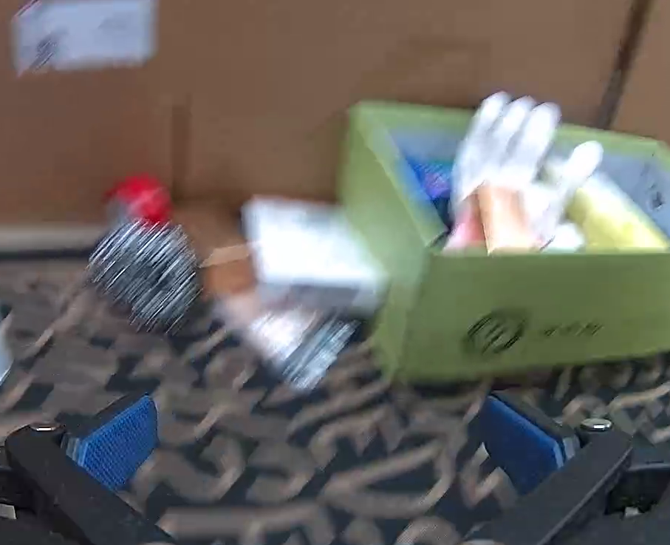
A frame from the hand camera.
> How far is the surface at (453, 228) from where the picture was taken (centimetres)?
32.7cm.
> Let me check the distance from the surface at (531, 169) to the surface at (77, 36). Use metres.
0.302m.
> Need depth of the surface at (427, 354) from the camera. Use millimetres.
274mm.
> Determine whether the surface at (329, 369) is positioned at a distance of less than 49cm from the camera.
Yes.
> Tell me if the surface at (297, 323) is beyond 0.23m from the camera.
Yes.
